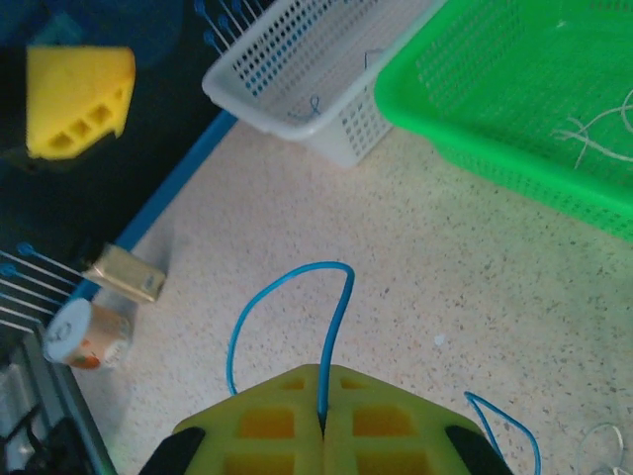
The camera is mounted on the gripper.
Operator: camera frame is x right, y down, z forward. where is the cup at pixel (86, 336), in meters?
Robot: (-0.256, 0.106, 0.425)
